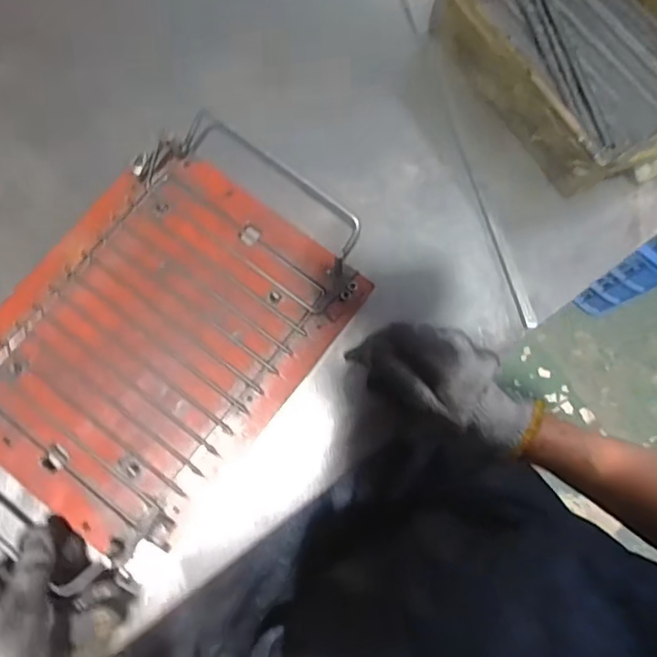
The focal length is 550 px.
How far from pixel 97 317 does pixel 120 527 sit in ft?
0.561

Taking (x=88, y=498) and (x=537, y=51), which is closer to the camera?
(x=88, y=498)

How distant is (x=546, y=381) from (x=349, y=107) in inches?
33.20

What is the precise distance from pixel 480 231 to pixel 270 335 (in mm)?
212

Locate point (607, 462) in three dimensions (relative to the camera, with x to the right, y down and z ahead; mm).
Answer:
(197, 94, 394)

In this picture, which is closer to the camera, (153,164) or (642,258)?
(153,164)

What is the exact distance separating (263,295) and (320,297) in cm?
4.9

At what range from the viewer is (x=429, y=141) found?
0.510m

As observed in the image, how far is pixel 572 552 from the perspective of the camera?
0.308m

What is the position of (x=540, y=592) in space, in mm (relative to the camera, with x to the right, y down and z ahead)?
(106, 131, 280)

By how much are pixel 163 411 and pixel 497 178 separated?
360 mm

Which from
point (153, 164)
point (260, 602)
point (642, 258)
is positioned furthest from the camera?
point (642, 258)

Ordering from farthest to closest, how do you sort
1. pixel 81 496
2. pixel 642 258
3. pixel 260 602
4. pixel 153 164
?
pixel 642 258 → pixel 260 602 → pixel 153 164 → pixel 81 496

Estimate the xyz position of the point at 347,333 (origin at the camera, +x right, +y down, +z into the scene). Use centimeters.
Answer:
(1.6, 0.4, 47.6)

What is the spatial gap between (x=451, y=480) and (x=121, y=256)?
394mm

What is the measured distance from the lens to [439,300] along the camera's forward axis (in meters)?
0.489

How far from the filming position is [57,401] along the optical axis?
1.476 ft

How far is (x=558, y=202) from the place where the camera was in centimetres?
50.4

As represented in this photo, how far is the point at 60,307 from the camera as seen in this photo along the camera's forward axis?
0.465m

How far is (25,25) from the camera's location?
513 millimetres

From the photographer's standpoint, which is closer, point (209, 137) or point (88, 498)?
point (88, 498)

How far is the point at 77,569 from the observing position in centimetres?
41.2

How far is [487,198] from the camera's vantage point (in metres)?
0.501
